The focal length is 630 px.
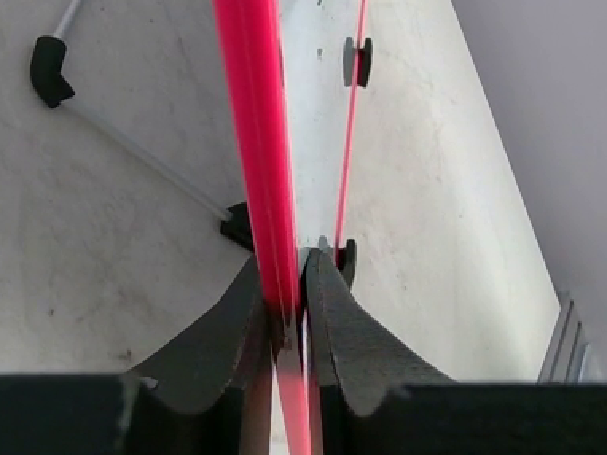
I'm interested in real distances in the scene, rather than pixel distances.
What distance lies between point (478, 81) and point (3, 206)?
0.626m

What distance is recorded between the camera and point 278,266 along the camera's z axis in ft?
0.340

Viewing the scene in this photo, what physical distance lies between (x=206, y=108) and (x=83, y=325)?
0.122m

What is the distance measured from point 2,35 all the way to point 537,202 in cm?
67.6

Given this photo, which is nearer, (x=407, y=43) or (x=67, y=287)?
(x=67, y=287)

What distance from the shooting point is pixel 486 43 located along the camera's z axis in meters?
0.734

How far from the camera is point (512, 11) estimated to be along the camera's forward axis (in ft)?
2.339

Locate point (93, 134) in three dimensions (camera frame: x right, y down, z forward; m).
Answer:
(-0.079, -0.035, 0.231)

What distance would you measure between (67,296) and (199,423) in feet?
0.581

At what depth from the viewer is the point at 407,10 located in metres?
0.568

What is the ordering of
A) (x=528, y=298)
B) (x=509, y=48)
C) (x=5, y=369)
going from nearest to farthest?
(x=5, y=369)
(x=528, y=298)
(x=509, y=48)

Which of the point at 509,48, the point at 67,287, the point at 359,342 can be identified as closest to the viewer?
the point at 359,342

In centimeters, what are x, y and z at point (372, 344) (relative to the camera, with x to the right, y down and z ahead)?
(1.0, 1.7, 9.1)

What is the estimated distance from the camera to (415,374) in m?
0.080

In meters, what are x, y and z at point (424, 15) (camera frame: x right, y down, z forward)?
(0.121, -0.212, 0.613)

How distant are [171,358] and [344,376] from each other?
0.024 m

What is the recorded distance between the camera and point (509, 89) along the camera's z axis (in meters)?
0.738

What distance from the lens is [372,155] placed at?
425 mm

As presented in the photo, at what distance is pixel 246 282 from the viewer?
0.397 ft

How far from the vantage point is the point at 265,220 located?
0.094 metres

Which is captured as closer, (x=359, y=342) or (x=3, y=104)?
(x=359, y=342)

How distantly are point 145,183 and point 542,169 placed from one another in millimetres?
612

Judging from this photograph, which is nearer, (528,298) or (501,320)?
(501,320)
